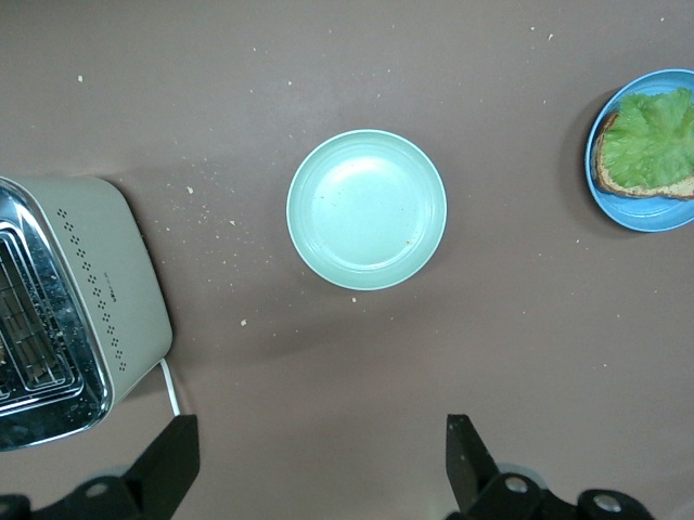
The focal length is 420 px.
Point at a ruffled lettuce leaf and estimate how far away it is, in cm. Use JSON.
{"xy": [648, 141], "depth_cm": 51.0}
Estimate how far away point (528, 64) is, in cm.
51.8
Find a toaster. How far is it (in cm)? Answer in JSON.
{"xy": [85, 327], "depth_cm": 37.5}
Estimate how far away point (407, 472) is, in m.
0.623
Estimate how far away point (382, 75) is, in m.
0.511
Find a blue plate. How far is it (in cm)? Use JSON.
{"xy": [367, 195], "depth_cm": 53.4}
